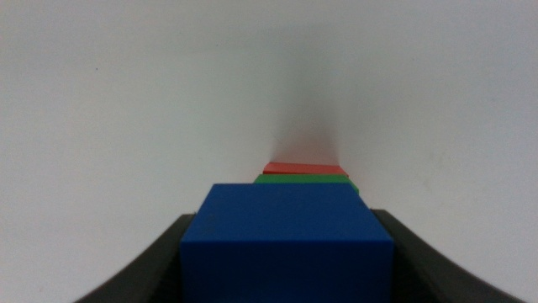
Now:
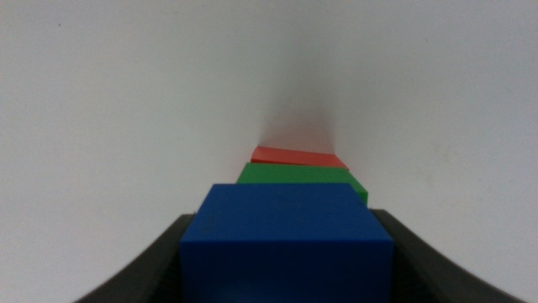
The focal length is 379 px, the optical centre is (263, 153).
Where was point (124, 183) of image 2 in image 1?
[154, 199]
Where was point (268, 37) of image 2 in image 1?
[274, 66]
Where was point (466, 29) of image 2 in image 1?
[450, 48]
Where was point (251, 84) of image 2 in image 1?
[261, 107]
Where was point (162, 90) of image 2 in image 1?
[184, 116]
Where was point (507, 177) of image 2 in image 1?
[499, 178]
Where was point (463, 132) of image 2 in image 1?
[455, 140]
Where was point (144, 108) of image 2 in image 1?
[169, 133]
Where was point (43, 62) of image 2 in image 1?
[82, 98]
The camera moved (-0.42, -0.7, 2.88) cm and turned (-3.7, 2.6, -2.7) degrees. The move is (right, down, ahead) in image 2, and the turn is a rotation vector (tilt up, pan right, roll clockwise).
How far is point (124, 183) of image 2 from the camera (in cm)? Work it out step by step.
In image 1: (154, 199)
Lens distortion: small
Corrected for the turn = (154, 199) rotated by (3.7, -2.6, 2.7) degrees = (134, 169)
Parallax in y = 169 - 183 = -14 px
Pixels from centre = 169 - 153 = 16 px
Depth = (focal length × move down - pixels from centre × move ahead) / parallax = (379 × (-0.7) - 16 × 2.88) / (-14) = (-265.3 - 46.08) / (-14) = -311.38 / (-14) = 22.2 cm
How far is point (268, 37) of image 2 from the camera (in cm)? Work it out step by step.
In image 1: (274, 66)
Lens distortion: small
Corrected for the turn = (274, 66) rotated by (3.7, -2.6, 2.7) degrees = (262, 40)
Parallax in x = 262 - 268 = -6 px, too small to triangulate
Depth ≈ 22.6 cm
